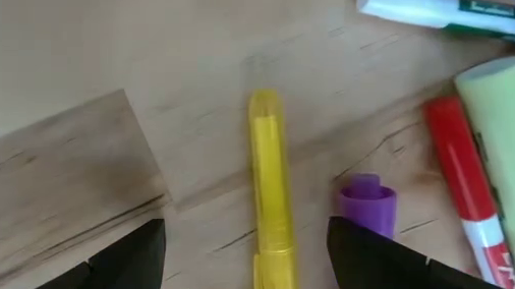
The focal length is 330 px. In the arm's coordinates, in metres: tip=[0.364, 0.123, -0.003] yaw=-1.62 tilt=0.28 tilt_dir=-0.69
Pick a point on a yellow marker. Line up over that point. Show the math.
Yellow marker: at (272, 209)
Where the gripper would land: (247, 224)
Gap right in the image ≈ 0.007 m
Gap up in the image ≈ 0.006 m
Image right, in the arm's axes = (cos(yaw), sin(yaw)) = (cos(-1.62), sin(-1.62)) = (-0.049, -0.999)
Image up, in the arm's axes = (-sin(yaw), cos(yaw)) = (0.999, -0.049)
Move = gap right × image right + gap up × image up = 0.007 × (-0.049, -0.999) + 0.006 × (0.999, -0.049) = (0.006, -0.007) m
Goal = tip + move = (0.364, 0.123) + (0.006, -0.007) = (0.370, 0.116) m
Distance to move = √(0.006² + (-0.007)²) = 0.009 m
Lined up already (within 0.02 m)? 0.009 < 0.02, so yes
